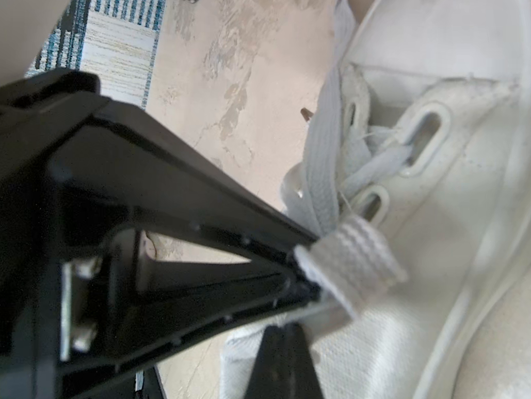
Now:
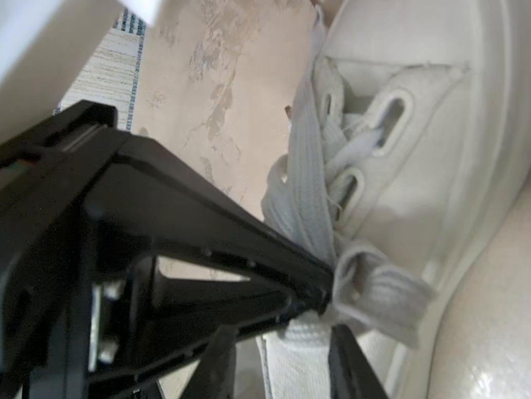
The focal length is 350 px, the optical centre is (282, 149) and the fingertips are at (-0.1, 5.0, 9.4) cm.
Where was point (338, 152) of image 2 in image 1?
[361, 168]
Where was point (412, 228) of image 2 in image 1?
[442, 254]
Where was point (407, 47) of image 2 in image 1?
[445, 57]
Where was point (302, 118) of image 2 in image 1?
[321, 121]
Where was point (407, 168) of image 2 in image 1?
[439, 190]
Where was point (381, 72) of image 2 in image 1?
[414, 83]
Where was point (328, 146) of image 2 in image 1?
[351, 159]
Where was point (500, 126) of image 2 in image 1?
out of view
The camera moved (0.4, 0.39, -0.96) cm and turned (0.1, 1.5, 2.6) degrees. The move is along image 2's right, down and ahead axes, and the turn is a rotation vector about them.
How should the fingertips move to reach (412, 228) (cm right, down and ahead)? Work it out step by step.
Same point in image 1: (442, 254)
Lens distortion: small
With the camera's turn undone = (442, 254) rotated by (-0.1, -1.5, -2.6) degrees = (436, 246)
Disparity in x = 436 − 412 = 24 px
Pixels from centre = 436 − 282 = 154 px
Depth = (focal length × move right − pixels from centre × move ahead) ÷ disparity = (350 × 0.4 − 154 × (-0.96)) ÷ 24 = (140 − (-147.84)) ÷ 24 = 287.84 ÷ 24 = 12.0 cm
Right of the camera ≈ 4.4 cm
Down from the camera ≈ 2.5 cm
From the fingertips = (right, down, depth) − fingertips = (4.4, 2.5, 12.0) − (-0.1, 5.0, 9.4) = (4.5, -2.5, 2.6) cm
Between the fingers? no
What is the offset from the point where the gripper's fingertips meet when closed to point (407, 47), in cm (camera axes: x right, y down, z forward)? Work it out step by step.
Same point in image 1: (445, 57)
Lens distortion: small
With the camera's turn undone = (445, 57) rotated by (-0.1, -1.5, -2.6) degrees = (430, 52)
Disparity in x = 430 − 407 = 23 px
Pixels from centre = 430 − 282 = 148 px
Depth = (focal length × move right − pixels from centre × move ahead) ÷ disparity = (350 × 0.4 − 148 × (-0.96)) ÷ 23 = (140 − (-142.08)) ÷ 23 = 282.08 ÷ 23 = 12.3 cm
Right of the camera ≈ 4.4 cm
Down from the camera ≈ -3.4 cm
From the fingertips = (right, down, depth) − fingertips = (4.4, -3.4, 12.3) − (-0.1, 5.0, 9.4) = (4.5, -8.4, 2.9) cm
Between the fingers? no
